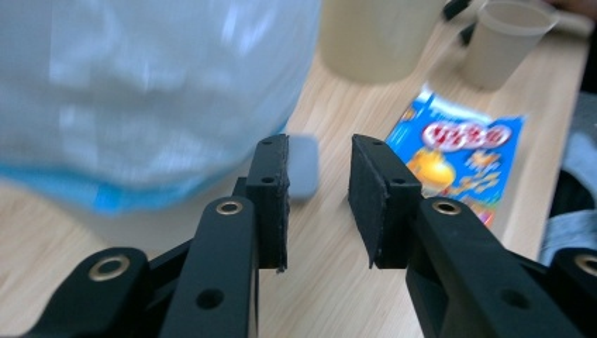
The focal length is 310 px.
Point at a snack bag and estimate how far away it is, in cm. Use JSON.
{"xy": [455, 145], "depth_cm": 29.5}
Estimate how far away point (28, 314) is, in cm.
23.3
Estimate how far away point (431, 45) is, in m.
0.440
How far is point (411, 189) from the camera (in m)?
0.081
